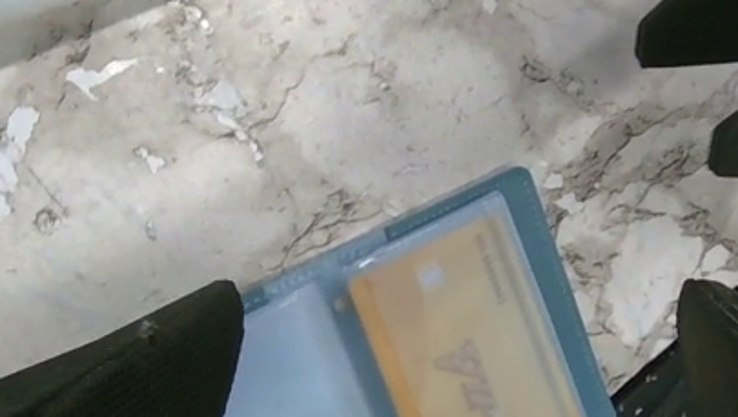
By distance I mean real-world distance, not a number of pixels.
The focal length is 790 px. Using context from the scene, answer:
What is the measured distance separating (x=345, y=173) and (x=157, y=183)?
55 mm

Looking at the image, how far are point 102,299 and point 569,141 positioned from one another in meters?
0.165

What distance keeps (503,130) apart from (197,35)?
0.106m

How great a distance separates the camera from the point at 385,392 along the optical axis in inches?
9.61

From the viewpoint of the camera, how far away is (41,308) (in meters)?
0.215

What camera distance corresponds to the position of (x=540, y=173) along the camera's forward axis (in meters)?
0.281

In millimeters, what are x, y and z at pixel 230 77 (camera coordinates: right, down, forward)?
(-39, -38, 237)

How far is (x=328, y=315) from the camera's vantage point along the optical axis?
23.8 cm

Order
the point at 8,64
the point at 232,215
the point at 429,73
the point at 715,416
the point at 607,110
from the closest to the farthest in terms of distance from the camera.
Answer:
the point at 715,416 → the point at 8,64 → the point at 232,215 → the point at 429,73 → the point at 607,110

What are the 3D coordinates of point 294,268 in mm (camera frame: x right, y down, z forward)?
(-21, 18, 241)

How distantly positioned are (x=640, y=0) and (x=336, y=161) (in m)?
0.148

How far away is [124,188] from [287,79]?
0.056m

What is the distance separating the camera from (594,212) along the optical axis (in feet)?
0.953

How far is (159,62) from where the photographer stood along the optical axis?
23.0 cm

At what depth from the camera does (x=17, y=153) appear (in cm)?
21.5

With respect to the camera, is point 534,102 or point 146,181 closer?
point 146,181

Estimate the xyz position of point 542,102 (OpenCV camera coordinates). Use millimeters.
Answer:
(64, -39, 283)

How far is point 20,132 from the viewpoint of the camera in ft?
0.707

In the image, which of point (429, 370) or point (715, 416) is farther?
point (429, 370)

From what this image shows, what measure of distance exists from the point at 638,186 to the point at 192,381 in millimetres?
221

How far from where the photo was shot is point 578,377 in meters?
0.276

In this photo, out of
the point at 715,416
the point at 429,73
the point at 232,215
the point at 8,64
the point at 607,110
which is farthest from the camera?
the point at 607,110
